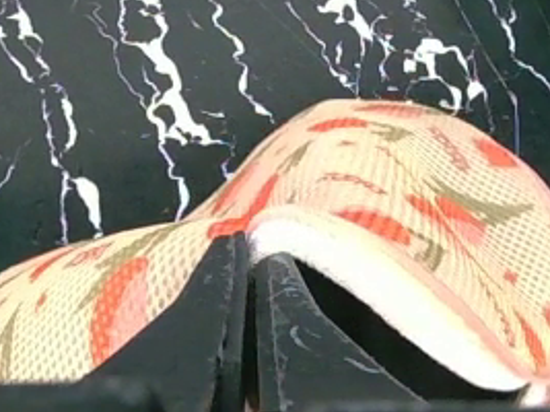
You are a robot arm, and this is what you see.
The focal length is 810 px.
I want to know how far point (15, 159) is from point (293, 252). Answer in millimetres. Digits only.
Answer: 276
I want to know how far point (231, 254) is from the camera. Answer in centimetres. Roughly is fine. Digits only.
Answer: 14
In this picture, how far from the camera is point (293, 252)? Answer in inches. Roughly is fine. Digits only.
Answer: 6
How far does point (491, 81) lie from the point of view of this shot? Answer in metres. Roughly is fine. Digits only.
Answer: 0.40
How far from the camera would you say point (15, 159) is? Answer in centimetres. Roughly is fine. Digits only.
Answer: 39
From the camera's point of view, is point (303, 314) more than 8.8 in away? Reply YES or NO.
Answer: NO
